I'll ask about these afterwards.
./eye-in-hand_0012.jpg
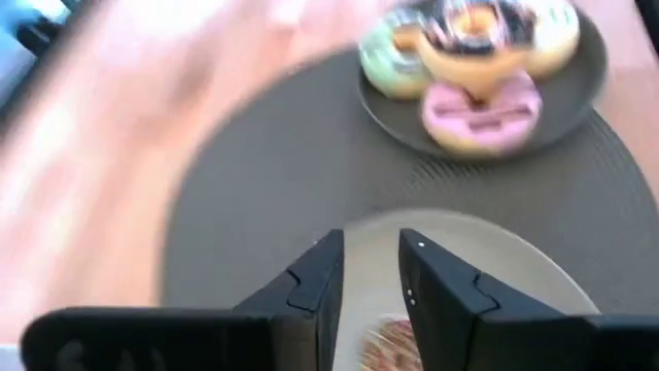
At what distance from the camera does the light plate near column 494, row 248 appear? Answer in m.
0.219 meters.
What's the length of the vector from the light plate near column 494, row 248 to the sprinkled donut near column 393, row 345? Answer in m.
0.092 meters.
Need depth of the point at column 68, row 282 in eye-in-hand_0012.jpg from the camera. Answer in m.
0.285 meters.
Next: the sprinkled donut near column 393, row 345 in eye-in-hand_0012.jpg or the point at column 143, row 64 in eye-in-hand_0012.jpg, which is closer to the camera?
The sprinkled donut near column 393, row 345 in eye-in-hand_0012.jpg.
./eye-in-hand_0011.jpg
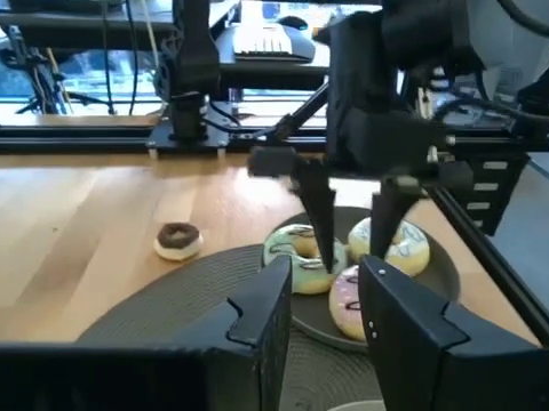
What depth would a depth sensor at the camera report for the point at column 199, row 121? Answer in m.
0.600 meters.
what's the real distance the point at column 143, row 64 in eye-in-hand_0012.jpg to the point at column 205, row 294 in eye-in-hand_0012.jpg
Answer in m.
0.316 meters.
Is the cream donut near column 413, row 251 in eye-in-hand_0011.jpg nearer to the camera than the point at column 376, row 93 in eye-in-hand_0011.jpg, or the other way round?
The point at column 376, row 93 in eye-in-hand_0011.jpg.
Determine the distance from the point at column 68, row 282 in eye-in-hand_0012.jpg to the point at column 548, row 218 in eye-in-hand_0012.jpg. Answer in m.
0.389 meters.
